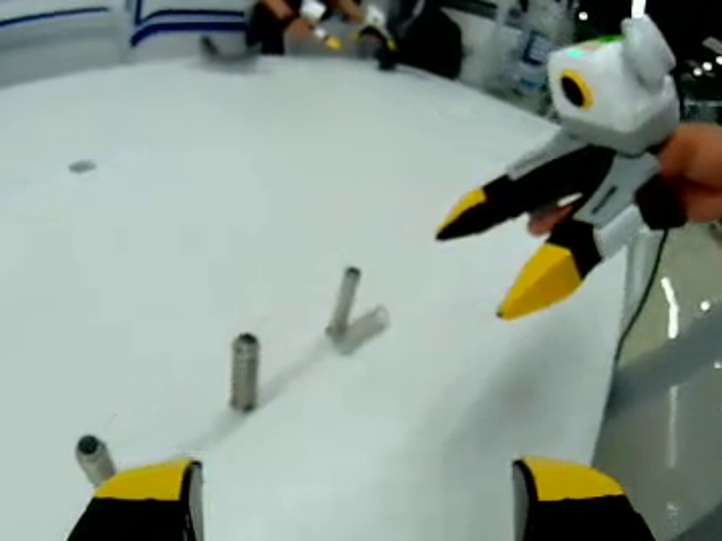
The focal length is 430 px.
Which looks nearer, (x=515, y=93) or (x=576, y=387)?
(x=576, y=387)

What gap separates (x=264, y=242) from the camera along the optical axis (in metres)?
0.393

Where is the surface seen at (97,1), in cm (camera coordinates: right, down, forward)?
(-129.8, -133.6, 150.1)

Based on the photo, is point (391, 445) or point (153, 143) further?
point (153, 143)

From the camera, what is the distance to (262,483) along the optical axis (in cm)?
20.8

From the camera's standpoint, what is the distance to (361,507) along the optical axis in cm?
21.0

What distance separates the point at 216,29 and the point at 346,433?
2649 millimetres

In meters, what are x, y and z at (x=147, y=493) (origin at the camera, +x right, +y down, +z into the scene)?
(-0.045, 0.048, 0.074)

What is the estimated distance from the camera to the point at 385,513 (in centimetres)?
20.9

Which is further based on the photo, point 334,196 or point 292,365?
point 334,196

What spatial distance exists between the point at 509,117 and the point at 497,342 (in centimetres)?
121.6

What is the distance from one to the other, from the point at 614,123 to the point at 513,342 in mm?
211

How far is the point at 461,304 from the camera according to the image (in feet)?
1.261

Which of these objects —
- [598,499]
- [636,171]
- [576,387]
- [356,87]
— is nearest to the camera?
[598,499]

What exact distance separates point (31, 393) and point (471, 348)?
0.327 meters

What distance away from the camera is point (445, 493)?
0.226 m

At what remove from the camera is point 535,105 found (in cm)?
310.5

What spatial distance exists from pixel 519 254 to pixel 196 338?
0.384 metres

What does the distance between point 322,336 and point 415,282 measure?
0.121 meters

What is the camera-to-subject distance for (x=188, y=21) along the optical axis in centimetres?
201.1

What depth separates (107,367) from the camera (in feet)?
0.781

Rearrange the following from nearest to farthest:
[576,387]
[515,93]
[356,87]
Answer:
[576,387] < [356,87] < [515,93]

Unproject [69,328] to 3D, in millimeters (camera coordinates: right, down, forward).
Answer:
(-207, 42, 251)
